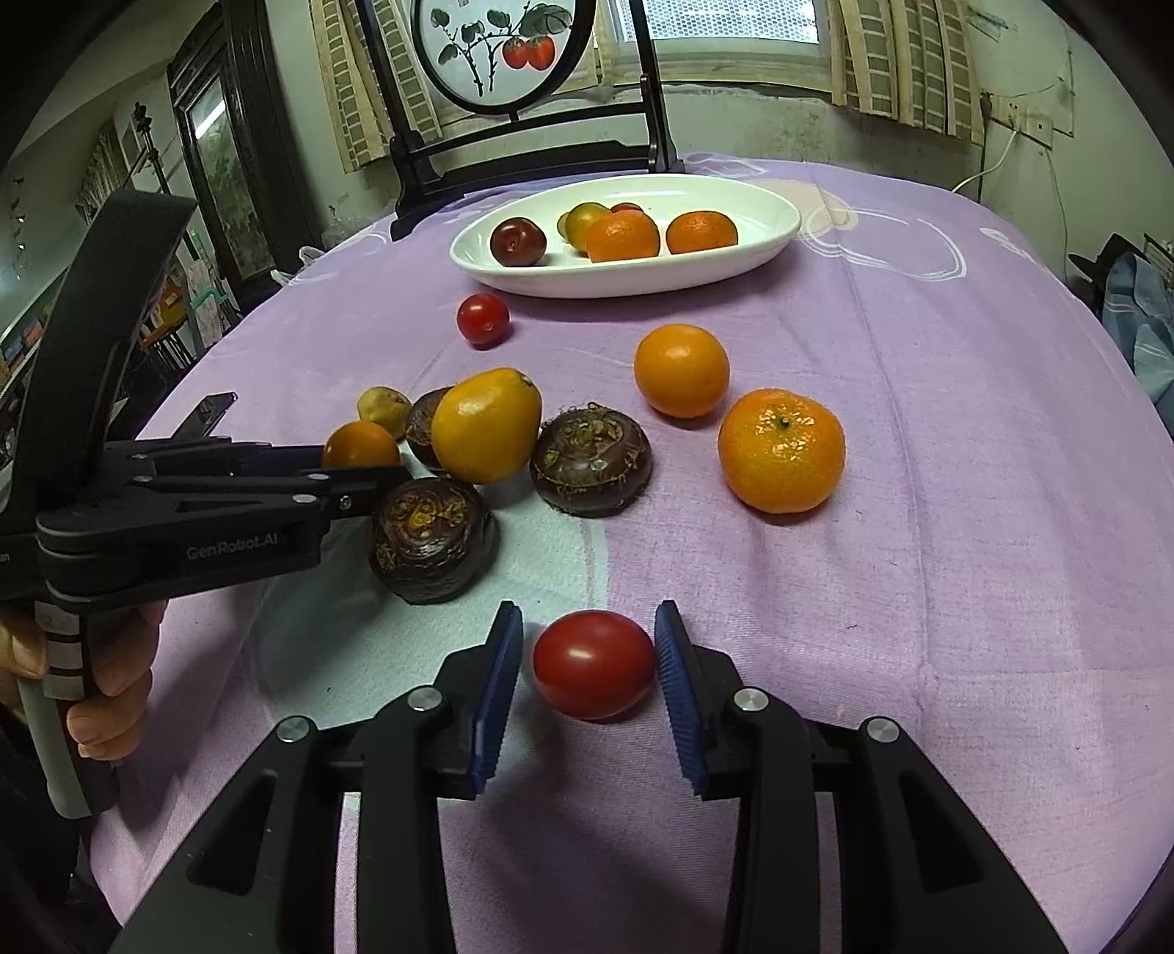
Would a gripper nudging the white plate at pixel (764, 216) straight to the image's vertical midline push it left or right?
left
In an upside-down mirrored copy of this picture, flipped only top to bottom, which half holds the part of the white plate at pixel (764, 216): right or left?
right
